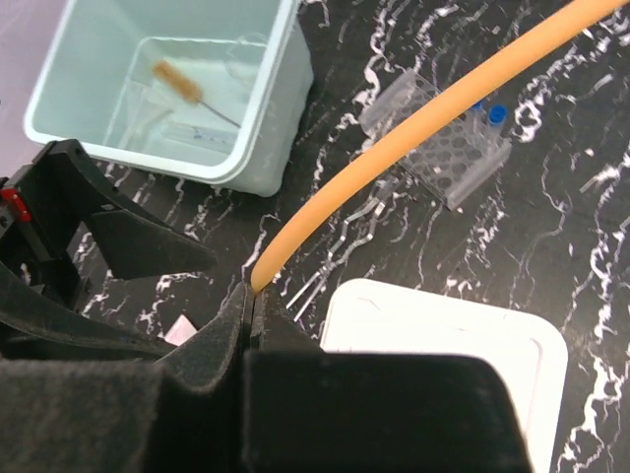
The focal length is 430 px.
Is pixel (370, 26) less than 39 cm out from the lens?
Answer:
No.
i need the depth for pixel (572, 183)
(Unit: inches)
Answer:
Approximately 16.6 in.
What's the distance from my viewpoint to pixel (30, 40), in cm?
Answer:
Approximately 55.8 cm.
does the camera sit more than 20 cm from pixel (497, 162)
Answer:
Yes.
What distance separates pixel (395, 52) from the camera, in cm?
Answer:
Approximately 50.3 cm.
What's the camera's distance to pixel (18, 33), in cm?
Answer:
Approximately 54.1 cm.
